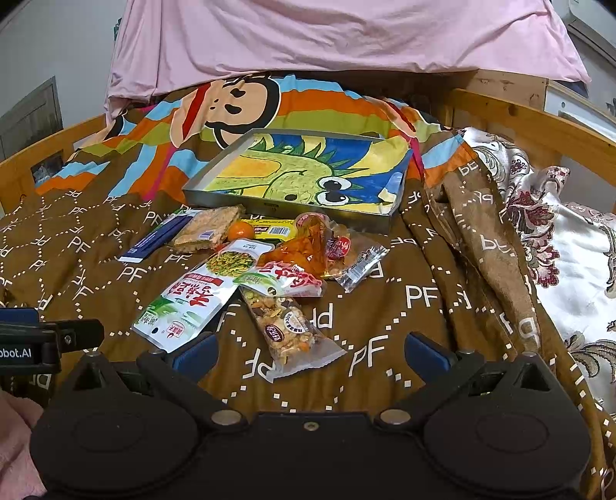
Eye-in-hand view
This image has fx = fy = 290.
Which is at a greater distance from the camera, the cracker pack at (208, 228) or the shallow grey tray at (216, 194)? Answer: The shallow grey tray
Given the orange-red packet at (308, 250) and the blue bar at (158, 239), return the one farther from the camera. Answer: The blue bar
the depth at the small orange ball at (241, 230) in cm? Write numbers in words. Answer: Thirty-four centimetres
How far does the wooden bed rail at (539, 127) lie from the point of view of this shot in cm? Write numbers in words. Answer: Thirty-two centimetres
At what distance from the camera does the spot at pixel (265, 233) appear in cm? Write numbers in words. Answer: Thirty-six centimetres
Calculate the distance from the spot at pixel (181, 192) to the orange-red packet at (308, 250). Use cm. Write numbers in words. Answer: Thirty-three centimetres
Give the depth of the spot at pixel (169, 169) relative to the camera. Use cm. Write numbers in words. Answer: Forty-eight centimetres
